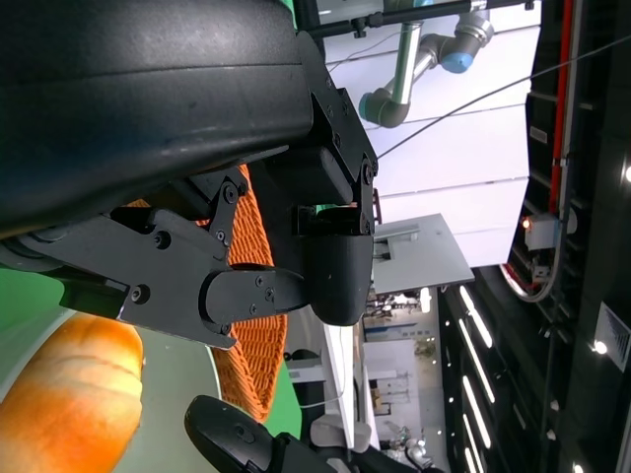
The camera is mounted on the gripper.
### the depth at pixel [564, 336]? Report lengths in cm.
468.5

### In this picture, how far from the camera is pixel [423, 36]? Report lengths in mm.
1586

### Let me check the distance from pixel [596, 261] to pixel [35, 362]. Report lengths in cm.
469.9

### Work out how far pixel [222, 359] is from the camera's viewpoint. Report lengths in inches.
14.6

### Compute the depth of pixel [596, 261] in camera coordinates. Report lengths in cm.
384.6

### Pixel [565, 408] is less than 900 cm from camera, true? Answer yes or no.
yes

